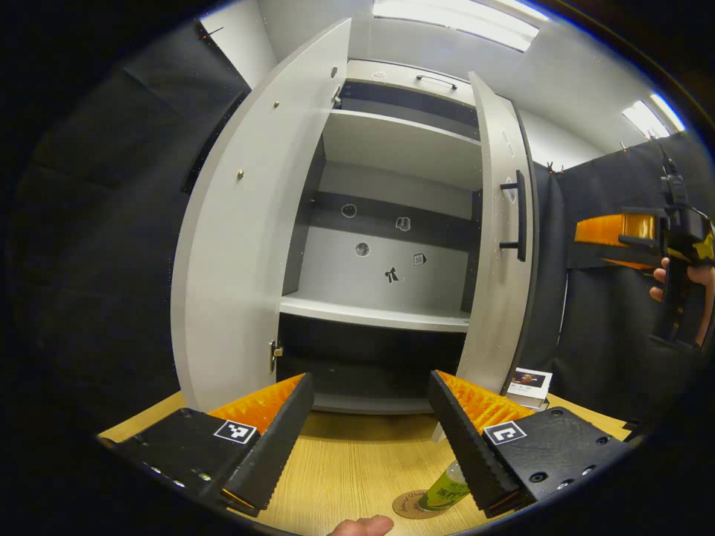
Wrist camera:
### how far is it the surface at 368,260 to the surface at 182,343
569 mm

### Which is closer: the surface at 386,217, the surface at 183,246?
the surface at 183,246

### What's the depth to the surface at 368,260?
657 mm

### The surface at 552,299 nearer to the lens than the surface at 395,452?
nope

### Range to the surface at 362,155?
582 mm

